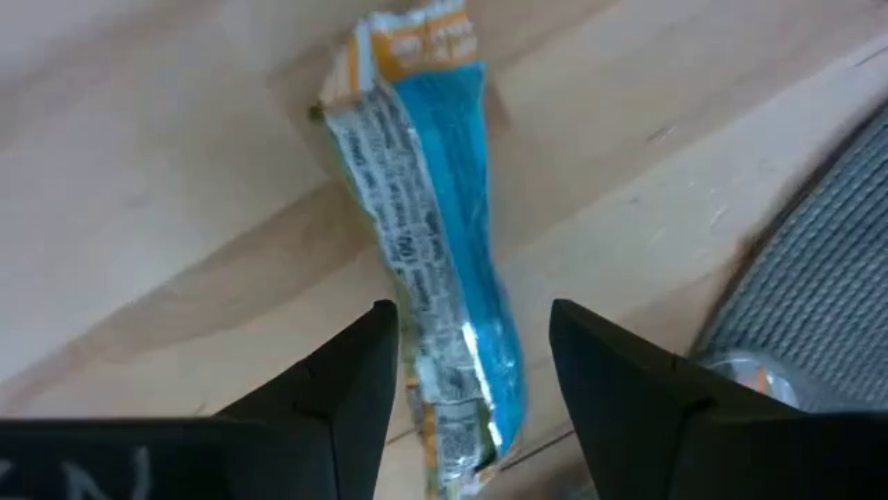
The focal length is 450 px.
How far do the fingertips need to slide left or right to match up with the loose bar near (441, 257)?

left: 0.010 metres

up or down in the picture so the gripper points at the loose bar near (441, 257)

up

